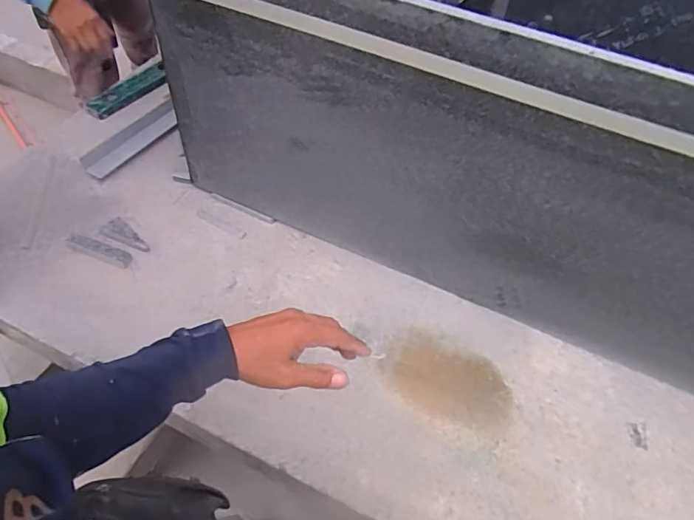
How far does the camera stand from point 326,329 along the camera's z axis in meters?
0.537

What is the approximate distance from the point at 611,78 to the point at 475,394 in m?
0.512

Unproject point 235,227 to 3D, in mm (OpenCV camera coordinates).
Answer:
(-226, -67, 1021)

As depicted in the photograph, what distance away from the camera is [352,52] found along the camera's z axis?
68.4cm

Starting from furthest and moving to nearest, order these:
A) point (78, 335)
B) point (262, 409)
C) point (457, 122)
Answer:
point (78, 335)
point (262, 409)
point (457, 122)

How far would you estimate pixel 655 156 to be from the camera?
604mm

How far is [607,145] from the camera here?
0.621 m

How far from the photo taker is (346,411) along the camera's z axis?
80.1 centimetres

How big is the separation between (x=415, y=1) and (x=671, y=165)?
1.201ft

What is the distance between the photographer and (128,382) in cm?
48.1

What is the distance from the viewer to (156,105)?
1.206m

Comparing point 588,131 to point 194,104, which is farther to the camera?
point 194,104

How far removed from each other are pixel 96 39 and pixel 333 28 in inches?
28.07

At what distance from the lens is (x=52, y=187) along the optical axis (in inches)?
41.92

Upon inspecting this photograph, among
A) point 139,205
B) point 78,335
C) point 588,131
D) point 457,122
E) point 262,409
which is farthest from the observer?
point 139,205

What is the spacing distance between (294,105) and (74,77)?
102.0cm

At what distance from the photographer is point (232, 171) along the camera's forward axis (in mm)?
999

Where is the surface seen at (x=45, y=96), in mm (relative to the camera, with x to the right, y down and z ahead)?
(-1269, -688, 2108)

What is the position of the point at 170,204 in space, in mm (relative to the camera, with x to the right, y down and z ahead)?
(-373, -118, 1058)

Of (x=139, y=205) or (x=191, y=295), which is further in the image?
(x=139, y=205)

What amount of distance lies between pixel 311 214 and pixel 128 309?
37.9 centimetres

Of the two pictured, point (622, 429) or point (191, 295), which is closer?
point (622, 429)

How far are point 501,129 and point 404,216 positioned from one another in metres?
0.256
